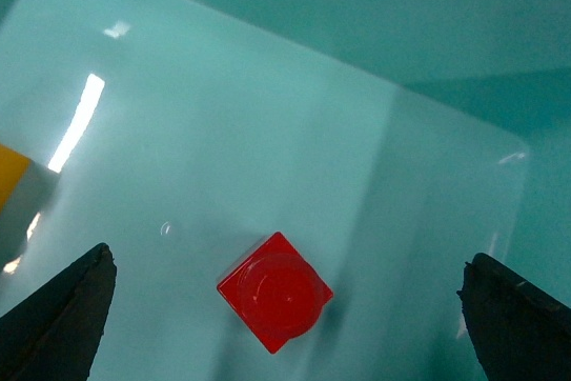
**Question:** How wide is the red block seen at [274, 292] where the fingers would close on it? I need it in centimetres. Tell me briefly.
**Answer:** To fit around the red block seen at [274, 292], the fingers should spread 3 centimetres.

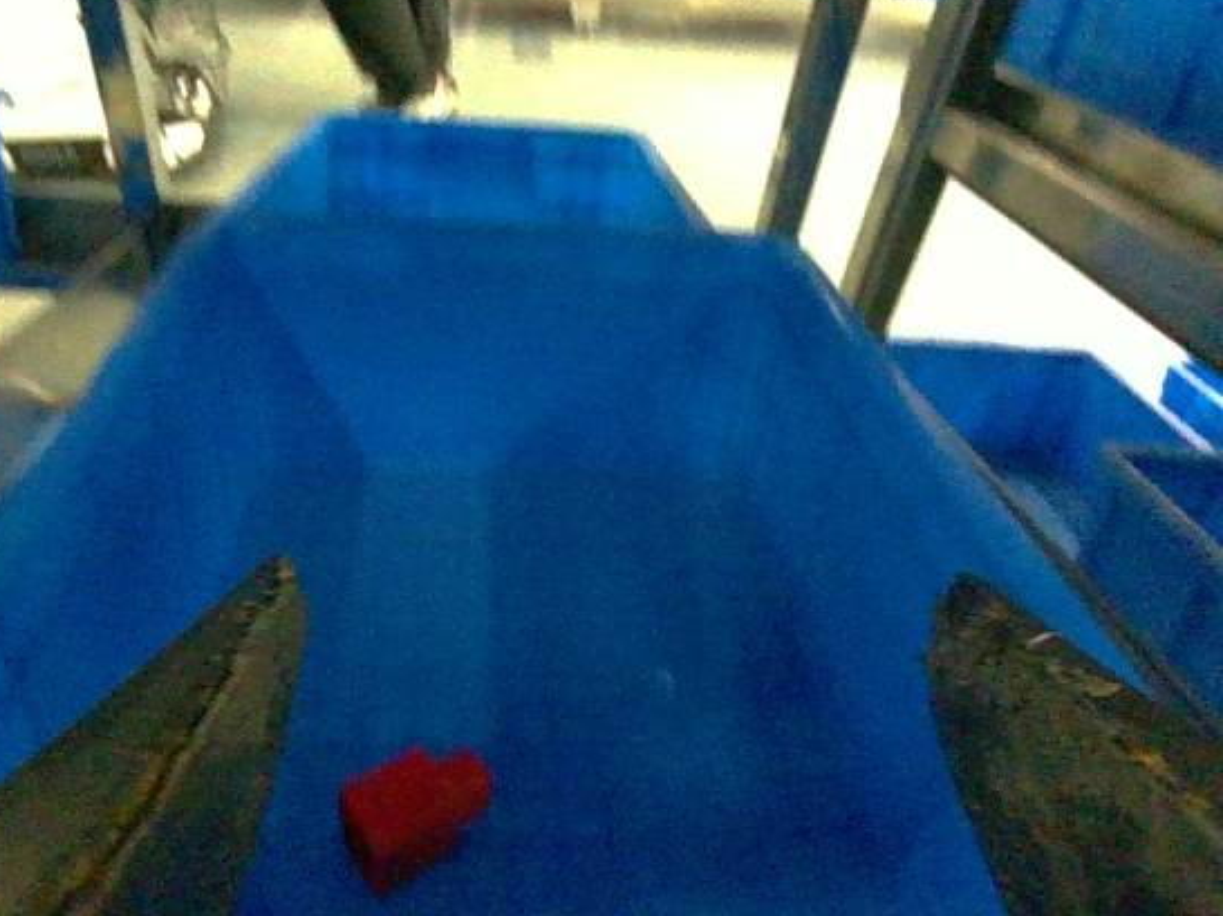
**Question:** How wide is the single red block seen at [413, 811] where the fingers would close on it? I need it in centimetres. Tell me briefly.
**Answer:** To fit around the single red block seen at [413, 811], the fingers should spread 6 centimetres.

